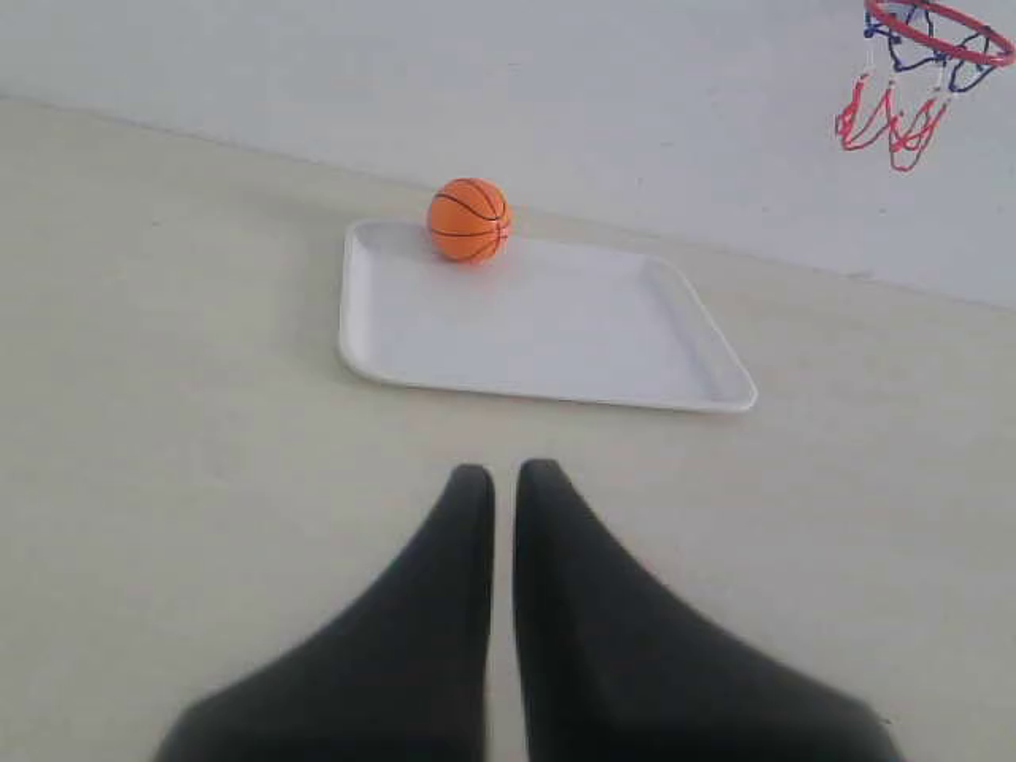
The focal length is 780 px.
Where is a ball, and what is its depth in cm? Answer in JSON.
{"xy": [469, 218], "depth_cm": 53.0}
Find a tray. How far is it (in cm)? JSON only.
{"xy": [556, 326], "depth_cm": 52.2}
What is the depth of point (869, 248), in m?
0.686
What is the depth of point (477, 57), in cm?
59.3
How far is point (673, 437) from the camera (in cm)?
45.1
